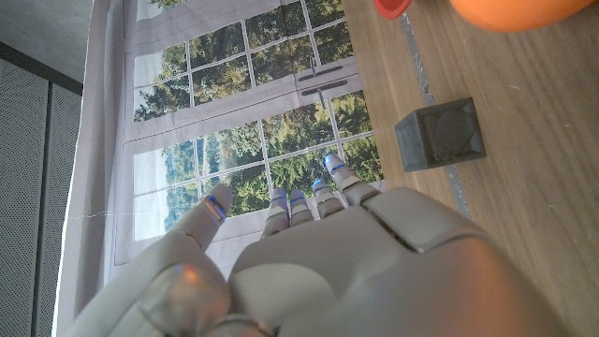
Measure how far the spot at (x=182, y=34) and the block located at (x=440, y=136) are from each other. [inches] That's roughly 33.3 in.
How far into the scene is the block located at (x=440, y=136), counting from the camera, in inches? I'd estimate 7.9 in.
The spot at (x=107, y=30) or the spot at (x=281, y=175), which one's closer? Should be the spot at (x=281, y=175).
Who's farther from the camera here, the spot at (x=53, y=31) or the spot at (x=307, y=91)? The spot at (x=53, y=31).
What's the depth of the spot at (x=182, y=34) in this frame, in inches? Roughly 28.4 in.
Tell me the distance between the spot at (x=281, y=175) and the spot at (x=53, y=31). [inches] It's about 55.2 in.
